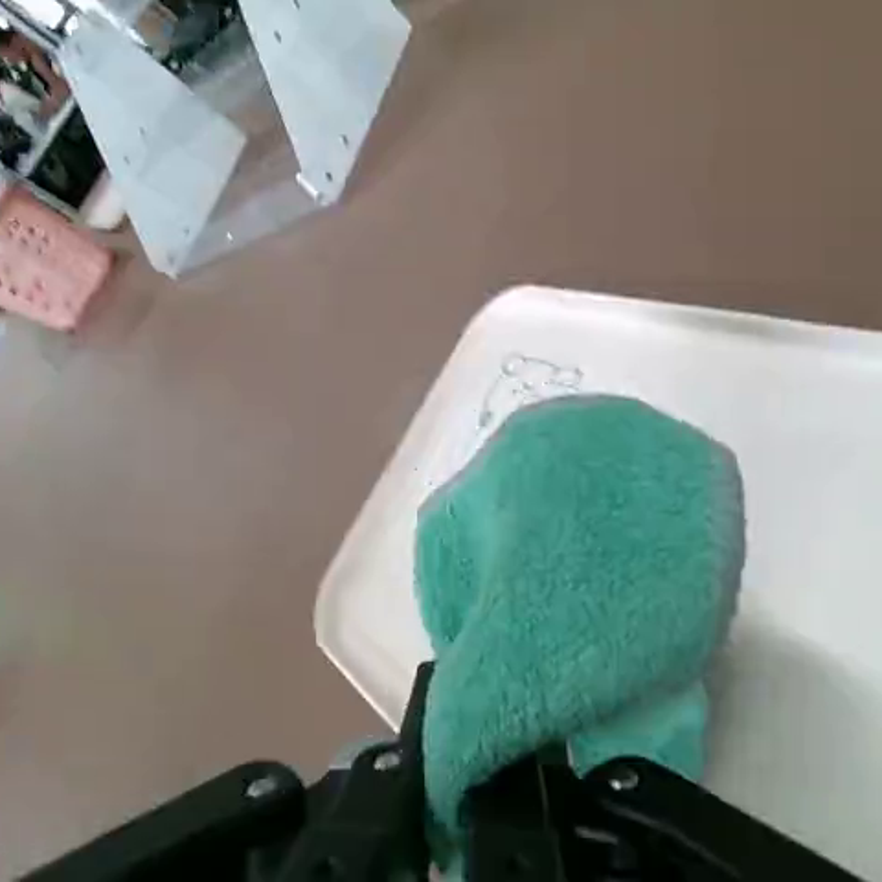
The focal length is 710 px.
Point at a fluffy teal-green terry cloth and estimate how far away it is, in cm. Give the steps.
Location: (581, 552)
Endpoints: (423, 618), (733, 603)
Span in pixels = √((733 − 423)² + (618 − 603)²) = 310 px
Real span ≈ 5.5 cm
Distance from the camera = focal length × real span ÷ span in pixels = 710 × 5.5 ÷ 310 = 12.6 cm
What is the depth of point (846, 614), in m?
0.217
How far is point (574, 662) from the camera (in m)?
0.111
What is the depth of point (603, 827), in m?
0.099
